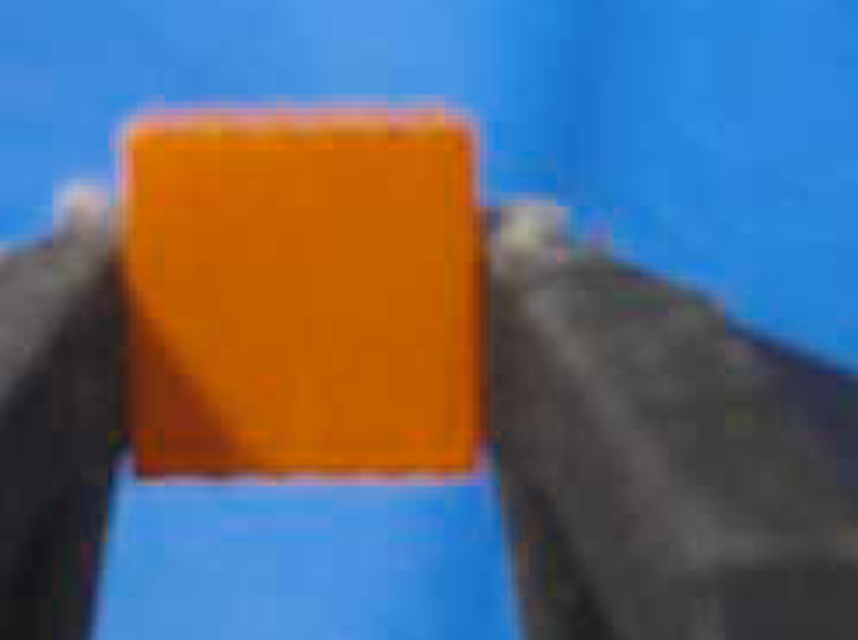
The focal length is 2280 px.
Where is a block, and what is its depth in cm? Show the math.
Position in the image: (306, 292)
Edges: (301, 110), (301, 477)
Size in pixels = 477 - 110 = 367 px
True size ≈ 2.5 cm
Depth = focal length × true size / size in pixels = 2280 × 2.5 / 367 = 15.5 cm
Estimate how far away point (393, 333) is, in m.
0.155
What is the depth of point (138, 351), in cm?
15.6
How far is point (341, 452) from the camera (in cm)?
15.6
